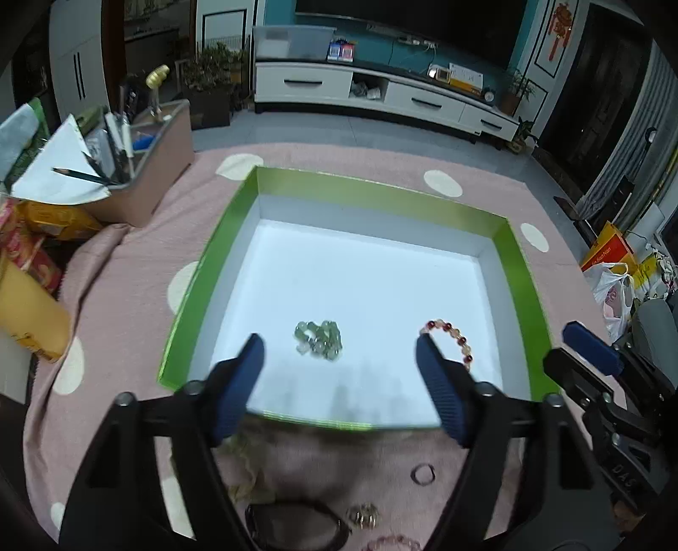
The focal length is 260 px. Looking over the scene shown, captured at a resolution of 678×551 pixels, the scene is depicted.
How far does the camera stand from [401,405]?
0.188 metres

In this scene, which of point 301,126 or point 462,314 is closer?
point 462,314

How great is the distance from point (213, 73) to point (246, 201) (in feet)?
5.647

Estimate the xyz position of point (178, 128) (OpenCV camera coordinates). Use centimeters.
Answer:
(-22.4, -19.6, 27.4)

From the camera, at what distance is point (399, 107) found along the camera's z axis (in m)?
1.498

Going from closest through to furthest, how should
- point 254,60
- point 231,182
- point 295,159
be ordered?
point 231,182, point 295,159, point 254,60

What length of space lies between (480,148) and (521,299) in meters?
2.077

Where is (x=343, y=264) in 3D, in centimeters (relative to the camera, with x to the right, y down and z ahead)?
(0.5, -0.4, 26.4)

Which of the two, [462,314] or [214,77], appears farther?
[214,77]

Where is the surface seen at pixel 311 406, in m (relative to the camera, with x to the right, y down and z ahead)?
(-0.021, 0.106, 0.180)

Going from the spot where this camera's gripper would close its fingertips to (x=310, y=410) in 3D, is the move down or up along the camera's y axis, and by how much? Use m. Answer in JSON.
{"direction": "down", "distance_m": 0.074}

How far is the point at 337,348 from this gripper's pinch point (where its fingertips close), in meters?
0.084

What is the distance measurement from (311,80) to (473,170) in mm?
1362

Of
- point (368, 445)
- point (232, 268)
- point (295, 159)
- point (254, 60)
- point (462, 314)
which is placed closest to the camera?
point (368, 445)

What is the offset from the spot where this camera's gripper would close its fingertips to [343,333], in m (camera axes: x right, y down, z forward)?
(0.004, 0.021, 0.090)

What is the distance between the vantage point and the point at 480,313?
251mm

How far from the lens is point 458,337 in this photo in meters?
0.231

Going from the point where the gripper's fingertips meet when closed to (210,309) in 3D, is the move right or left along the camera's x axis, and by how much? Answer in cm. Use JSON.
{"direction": "left", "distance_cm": 9.7}

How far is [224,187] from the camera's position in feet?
1.025

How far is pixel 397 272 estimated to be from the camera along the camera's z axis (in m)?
0.268

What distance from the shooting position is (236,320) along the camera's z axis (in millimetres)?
212

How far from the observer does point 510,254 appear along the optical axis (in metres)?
0.234

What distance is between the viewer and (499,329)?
23.1 centimetres

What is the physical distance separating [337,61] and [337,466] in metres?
1.826

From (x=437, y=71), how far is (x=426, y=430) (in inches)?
85.27

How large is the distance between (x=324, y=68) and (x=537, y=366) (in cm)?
171.2
